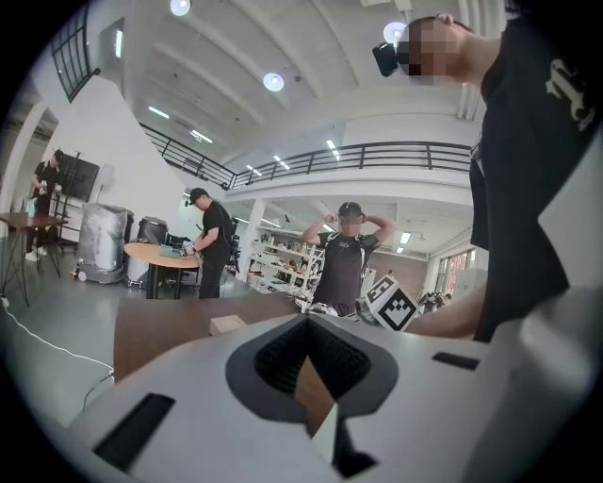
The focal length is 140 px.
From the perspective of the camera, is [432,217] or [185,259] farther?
[432,217]

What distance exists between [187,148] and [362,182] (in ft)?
18.40

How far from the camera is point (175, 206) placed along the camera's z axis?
105.71 inches

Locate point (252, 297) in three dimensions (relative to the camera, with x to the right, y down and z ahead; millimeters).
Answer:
(-378, 399, 954)

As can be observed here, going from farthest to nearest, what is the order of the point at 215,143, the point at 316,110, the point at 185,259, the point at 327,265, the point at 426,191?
the point at 215,143 → the point at 316,110 → the point at 426,191 → the point at 185,259 → the point at 327,265

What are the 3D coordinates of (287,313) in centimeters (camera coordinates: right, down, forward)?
(-10.8, 46.6, 86.7)

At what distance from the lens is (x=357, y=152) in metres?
2.53

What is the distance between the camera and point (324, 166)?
3096mm

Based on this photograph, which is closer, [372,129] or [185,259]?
[185,259]

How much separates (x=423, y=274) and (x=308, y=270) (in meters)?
5.96

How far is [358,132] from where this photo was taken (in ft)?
8.98

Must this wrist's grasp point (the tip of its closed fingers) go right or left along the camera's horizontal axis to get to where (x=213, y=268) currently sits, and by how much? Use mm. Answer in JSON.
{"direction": "left", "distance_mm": 1086}

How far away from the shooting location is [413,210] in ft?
8.52

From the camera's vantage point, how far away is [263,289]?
3607mm

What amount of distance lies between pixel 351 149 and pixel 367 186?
1201 mm

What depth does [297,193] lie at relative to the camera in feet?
9.65

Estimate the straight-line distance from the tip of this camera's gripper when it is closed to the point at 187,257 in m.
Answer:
2.10

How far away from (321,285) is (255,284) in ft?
10.19

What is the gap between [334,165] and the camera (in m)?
2.92

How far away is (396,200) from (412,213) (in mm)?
1196

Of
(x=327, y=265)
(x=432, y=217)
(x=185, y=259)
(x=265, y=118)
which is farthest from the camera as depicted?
(x=265, y=118)

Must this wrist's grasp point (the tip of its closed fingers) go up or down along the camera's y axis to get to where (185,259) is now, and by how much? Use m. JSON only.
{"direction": "down", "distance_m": 0.154}

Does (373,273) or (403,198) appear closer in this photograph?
(403,198)

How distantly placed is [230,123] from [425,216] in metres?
7.54

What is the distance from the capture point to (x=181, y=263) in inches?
48.10

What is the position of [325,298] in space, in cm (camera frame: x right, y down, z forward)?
(16.5, 44.1, 106.5)

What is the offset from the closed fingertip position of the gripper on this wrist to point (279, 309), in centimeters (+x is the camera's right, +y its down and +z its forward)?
(-17.5, 39.8, 78.0)
